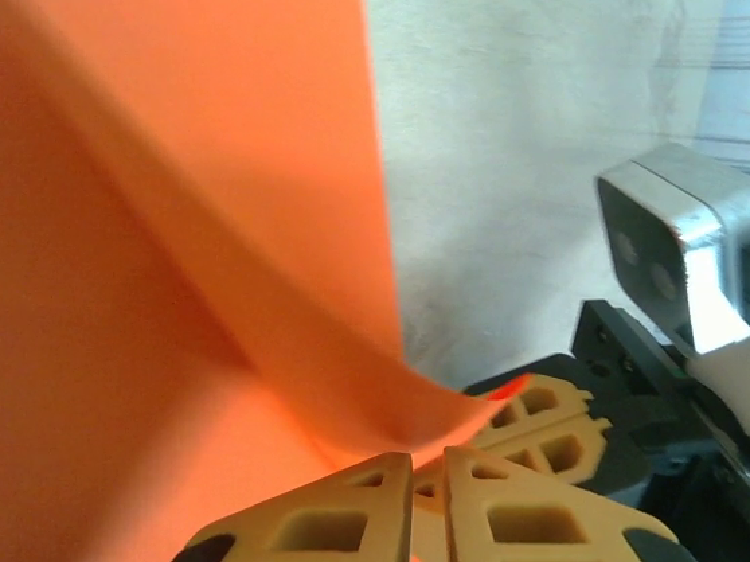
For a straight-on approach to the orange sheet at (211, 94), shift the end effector 3.5 cm to the left and 6.2 cm up.
